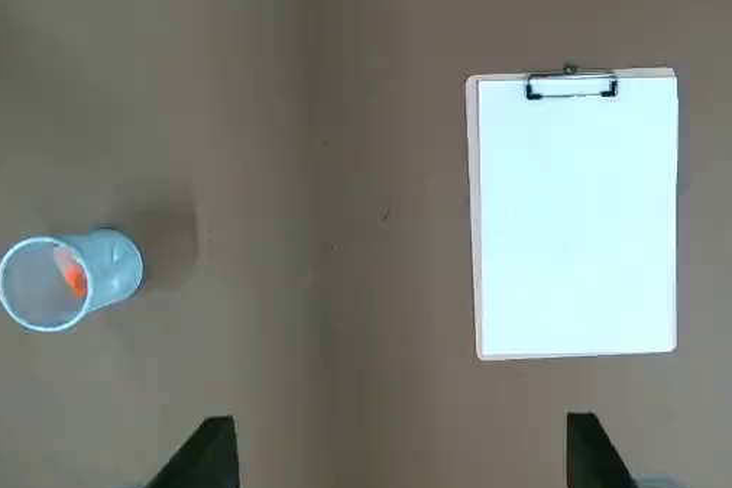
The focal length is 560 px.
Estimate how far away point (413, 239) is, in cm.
60.9
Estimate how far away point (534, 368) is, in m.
0.622
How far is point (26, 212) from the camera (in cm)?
60.8
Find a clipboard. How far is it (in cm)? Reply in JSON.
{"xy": [572, 146], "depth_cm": 59.7}
